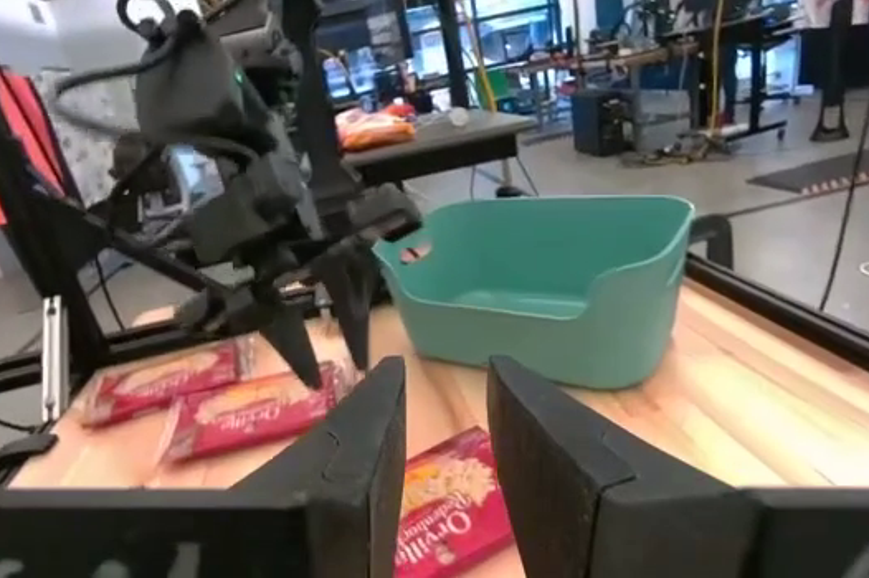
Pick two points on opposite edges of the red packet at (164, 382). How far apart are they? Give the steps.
Real span ≈ 16.6 cm
Opposite edges: (87, 404), (238, 363)
Span in pixels = sqrt((238 - 87)^2 + (404 - 363)^2) = 156 px
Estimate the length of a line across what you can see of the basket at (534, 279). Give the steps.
Real span ≈ 24.5 cm
Opposite edges: (390, 293), (678, 293)
Span in pixels = 678 - 390 = 288 px
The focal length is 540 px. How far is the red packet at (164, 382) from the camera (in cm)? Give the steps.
Depth = focal length * real span / span in pixels = 540 * 16.6 / 156 = 57.5 cm
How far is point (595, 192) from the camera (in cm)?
372.7
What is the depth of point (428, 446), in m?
0.42
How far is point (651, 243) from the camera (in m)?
0.53
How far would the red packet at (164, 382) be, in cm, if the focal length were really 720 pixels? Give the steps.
Depth = focal length * real span / span in pixels = 720 * 16.6 / 156 = 76.6 cm
